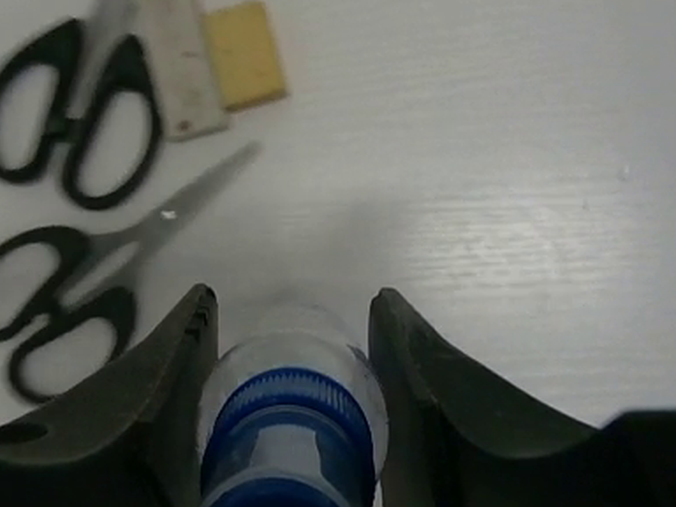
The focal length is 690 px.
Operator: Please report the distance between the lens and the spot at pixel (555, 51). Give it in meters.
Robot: 0.226 meters
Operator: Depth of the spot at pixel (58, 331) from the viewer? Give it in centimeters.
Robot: 22.8 centimeters
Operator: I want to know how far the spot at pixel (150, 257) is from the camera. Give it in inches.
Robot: 9.0 inches
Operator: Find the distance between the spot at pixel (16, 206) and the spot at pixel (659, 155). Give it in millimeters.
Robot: 214 millimeters
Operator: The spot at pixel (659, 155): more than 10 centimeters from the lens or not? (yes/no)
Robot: yes
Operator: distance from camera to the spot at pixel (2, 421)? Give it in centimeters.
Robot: 23.0 centimeters
